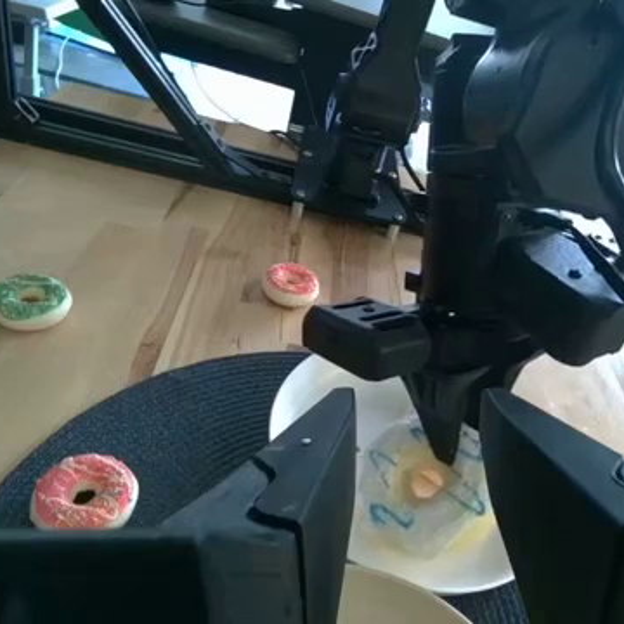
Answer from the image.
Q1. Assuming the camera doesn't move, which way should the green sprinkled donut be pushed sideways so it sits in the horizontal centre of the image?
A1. right

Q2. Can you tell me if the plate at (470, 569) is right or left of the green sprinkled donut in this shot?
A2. right

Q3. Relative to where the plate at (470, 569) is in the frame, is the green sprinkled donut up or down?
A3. up

